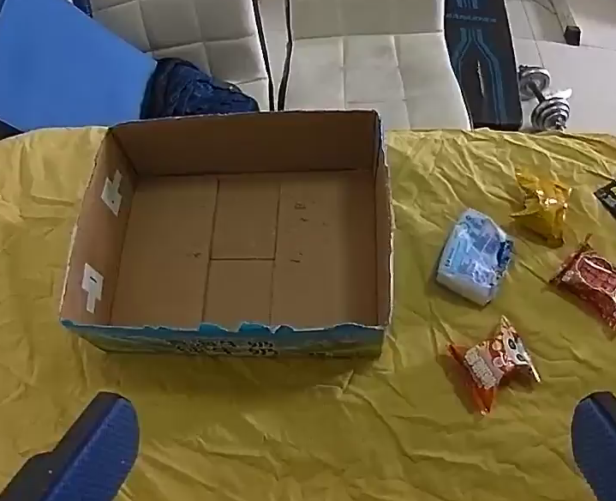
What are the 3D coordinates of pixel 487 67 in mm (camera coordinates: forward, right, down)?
(1564, 573, -595)

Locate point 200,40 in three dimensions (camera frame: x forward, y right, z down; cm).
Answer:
(111.1, -25.1, -47.1)

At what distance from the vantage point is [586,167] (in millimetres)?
639

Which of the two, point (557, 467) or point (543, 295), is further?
point (543, 295)

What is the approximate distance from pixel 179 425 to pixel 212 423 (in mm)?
37

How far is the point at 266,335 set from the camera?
487mm

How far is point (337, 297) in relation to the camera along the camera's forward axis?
58.0cm

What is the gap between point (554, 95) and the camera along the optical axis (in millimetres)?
1540

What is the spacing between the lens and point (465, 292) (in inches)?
22.16

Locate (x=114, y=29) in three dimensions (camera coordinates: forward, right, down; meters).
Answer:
(1.056, -0.445, -0.491)

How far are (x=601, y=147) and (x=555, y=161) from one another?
0.09m

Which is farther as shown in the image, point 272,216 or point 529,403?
point 272,216

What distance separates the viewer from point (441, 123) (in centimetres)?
108.3

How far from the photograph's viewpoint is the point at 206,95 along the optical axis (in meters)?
1.10

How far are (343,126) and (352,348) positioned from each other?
24.9cm

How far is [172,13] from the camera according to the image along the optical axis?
41.37 inches

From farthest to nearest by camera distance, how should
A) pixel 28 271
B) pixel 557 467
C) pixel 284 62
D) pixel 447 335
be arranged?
1. pixel 284 62
2. pixel 28 271
3. pixel 447 335
4. pixel 557 467

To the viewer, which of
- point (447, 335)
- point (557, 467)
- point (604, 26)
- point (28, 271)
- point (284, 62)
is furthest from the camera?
point (604, 26)

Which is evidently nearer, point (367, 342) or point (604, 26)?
point (367, 342)

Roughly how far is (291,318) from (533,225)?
311mm

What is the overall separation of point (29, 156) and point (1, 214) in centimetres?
10.9

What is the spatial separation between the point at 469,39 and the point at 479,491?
1.53m

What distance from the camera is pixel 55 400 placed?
0.54 meters
